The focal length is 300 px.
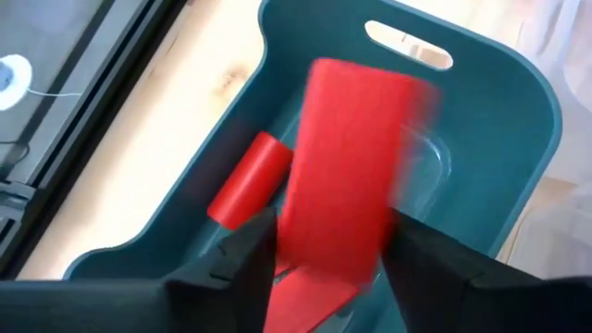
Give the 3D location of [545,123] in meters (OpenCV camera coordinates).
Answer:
(0.094, -0.018, 0.113)

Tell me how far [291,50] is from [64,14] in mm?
273

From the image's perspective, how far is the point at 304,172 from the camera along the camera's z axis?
0.09 m

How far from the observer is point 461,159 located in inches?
6.91

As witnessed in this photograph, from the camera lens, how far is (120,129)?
24.6 centimetres

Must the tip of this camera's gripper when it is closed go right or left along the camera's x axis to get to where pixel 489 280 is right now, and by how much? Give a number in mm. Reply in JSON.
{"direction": "right", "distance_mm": 26}

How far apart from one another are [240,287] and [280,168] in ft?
0.42

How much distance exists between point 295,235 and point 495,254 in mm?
71

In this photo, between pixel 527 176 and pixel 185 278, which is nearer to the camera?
pixel 185 278

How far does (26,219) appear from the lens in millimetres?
222

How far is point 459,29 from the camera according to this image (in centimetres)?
12.7

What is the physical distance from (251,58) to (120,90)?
0.12 meters

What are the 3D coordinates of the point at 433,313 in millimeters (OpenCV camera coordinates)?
(32, 34, 70)

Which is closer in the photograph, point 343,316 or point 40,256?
point 343,316

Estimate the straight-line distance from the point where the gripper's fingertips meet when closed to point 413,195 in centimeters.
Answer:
9.8

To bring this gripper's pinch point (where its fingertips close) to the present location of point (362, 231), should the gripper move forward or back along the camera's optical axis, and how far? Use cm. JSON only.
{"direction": "back", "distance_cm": 2.2}

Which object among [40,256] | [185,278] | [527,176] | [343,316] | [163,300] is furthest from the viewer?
[40,256]

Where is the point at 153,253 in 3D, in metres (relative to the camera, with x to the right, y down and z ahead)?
(-0.085, 0.049, 0.174)

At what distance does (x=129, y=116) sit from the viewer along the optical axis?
0.814 ft

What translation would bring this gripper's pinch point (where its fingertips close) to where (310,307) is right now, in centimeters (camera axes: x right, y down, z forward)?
(-0.4, 5.3, 4.6)

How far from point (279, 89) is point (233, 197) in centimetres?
7.5

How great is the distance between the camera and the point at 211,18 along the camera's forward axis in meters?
0.26

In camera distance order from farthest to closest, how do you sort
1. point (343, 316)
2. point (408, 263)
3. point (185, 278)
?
1. point (343, 316)
2. point (408, 263)
3. point (185, 278)

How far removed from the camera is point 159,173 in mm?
230

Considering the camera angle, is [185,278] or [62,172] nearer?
[185,278]

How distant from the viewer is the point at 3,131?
0.27 metres

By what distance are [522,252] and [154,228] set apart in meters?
0.21
